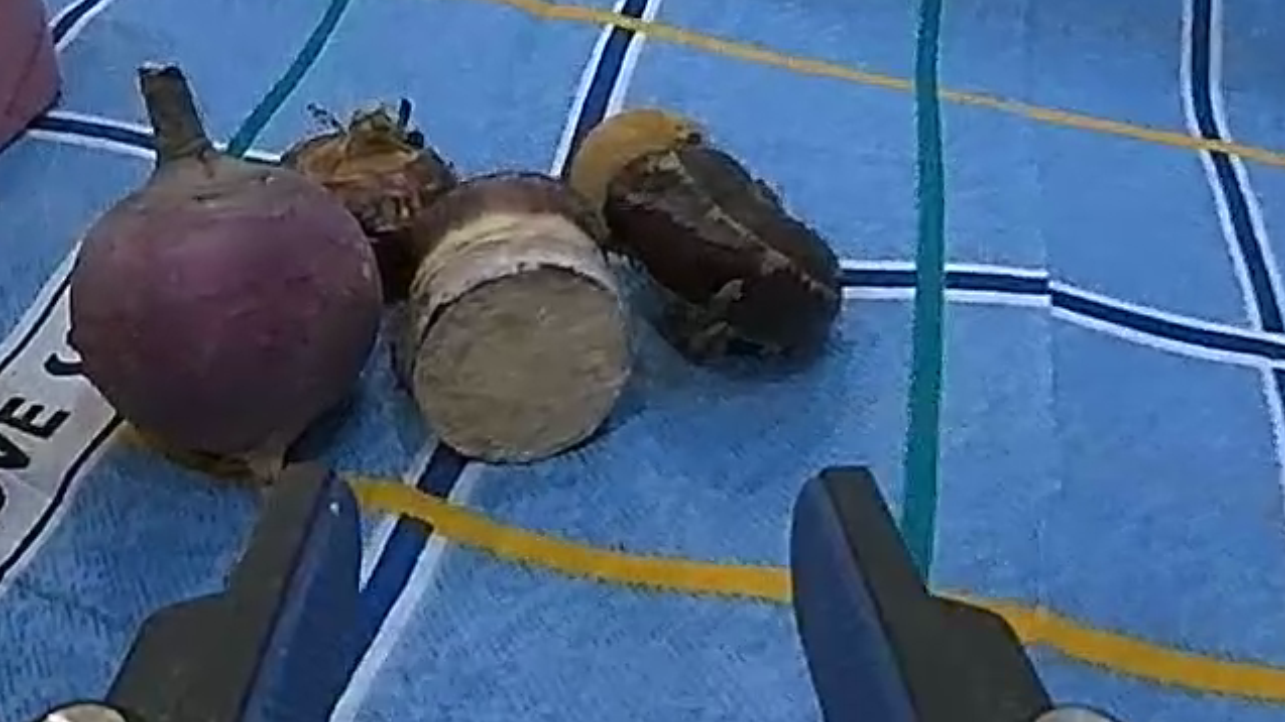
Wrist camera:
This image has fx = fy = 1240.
To push the purple turnip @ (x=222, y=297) off the farther of the photo's left and right edges, which side of it do I poke, left or right?
left
If the purple turnip were knocked straight sideways toward the closer of the photo's left and right edges, which edge would it head for, left or right?
left
